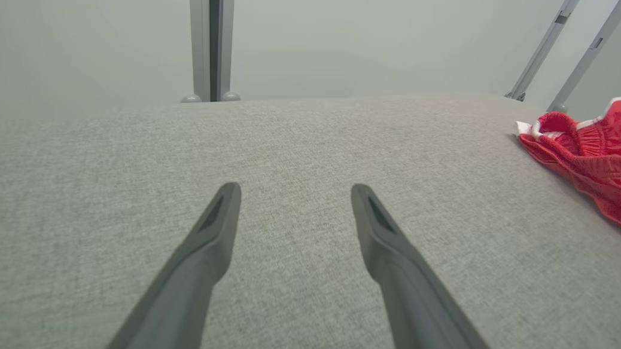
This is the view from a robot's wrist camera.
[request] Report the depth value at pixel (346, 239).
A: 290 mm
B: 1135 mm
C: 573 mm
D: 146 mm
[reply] D
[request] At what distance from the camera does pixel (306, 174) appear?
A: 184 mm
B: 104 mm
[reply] A
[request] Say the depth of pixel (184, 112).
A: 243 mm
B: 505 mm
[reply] A
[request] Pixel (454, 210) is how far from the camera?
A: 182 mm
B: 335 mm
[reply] A
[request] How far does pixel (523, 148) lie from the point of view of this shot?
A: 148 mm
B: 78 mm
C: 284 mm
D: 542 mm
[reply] C
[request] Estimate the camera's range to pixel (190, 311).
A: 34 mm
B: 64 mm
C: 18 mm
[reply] B
